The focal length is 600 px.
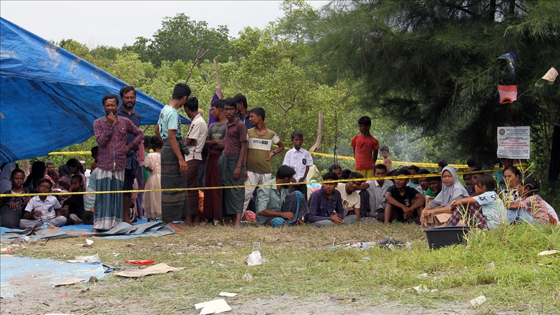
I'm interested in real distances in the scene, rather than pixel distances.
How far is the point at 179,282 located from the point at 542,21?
5.38 m

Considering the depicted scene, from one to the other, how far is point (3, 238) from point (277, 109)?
10.5 metres

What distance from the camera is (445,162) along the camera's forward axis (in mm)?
10219

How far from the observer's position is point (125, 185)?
795 centimetres

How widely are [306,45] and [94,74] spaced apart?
10.4ft

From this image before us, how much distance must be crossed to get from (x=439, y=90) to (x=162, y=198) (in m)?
4.23

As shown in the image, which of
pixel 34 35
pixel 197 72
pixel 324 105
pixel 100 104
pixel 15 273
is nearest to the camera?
pixel 15 273

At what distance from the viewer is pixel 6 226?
793 cm

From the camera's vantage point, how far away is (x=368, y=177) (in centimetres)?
1023

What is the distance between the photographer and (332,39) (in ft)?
27.4

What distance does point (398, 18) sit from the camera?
28.5 ft

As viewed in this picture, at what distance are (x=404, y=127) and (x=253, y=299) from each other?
8.26 meters

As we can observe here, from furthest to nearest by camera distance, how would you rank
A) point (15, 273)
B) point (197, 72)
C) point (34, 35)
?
point (197, 72)
point (34, 35)
point (15, 273)

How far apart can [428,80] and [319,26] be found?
1875 millimetres

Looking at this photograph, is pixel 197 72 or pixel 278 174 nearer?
pixel 278 174

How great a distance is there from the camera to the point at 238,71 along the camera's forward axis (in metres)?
17.6

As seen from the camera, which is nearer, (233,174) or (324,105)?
(233,174)

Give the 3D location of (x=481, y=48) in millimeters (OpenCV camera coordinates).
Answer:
(2571, -1387, 7645)

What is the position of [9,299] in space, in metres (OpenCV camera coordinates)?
(-1.94, 1.01, 4.29)

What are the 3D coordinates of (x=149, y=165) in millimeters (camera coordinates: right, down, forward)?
(-1998, 124, 9156)

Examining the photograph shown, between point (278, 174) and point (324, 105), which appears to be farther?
point (324, 105)

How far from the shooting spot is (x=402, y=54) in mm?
8641

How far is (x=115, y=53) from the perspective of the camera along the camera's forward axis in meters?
36.2
